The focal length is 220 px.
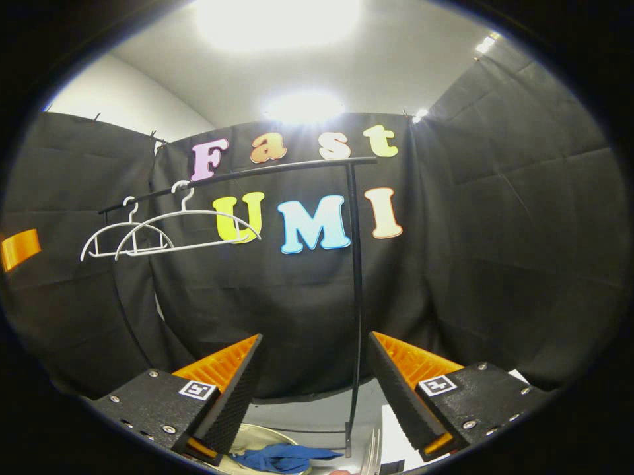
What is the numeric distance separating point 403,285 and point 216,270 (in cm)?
102.0

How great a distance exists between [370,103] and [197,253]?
315.9 centimetres

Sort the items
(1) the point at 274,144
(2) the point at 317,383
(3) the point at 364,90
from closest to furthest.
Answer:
1. (2) the point at 317,383
2. (1) the point at 274,144
3. (3) the point at 364,90

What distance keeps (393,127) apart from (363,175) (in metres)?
0.480

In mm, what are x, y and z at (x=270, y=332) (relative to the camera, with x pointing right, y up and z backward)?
(-245, -566, -996)

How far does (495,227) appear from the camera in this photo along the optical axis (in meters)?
0.569

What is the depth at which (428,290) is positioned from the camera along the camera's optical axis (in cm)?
96.7

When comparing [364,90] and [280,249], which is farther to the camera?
[364,90]

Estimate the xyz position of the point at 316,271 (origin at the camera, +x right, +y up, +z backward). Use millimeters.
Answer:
(-1, -191, -1037)

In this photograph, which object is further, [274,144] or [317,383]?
[274,144]

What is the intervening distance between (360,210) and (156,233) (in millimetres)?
1299

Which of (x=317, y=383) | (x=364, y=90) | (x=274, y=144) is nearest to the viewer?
(x=317, y=383)

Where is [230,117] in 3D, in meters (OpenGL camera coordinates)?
(-1.315, 2.090, -2.552)

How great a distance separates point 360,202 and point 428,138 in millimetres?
600

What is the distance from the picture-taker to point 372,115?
1149 millimetres

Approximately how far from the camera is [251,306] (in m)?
1.028

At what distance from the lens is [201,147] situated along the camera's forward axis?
1203 millimetres

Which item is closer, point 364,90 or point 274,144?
point 274,144

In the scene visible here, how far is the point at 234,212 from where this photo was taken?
3.727 ft

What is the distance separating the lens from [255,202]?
1127 millimetres

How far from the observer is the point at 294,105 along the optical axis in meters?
2.564

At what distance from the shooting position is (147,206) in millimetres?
1117

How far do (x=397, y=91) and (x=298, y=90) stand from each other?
4.471ft
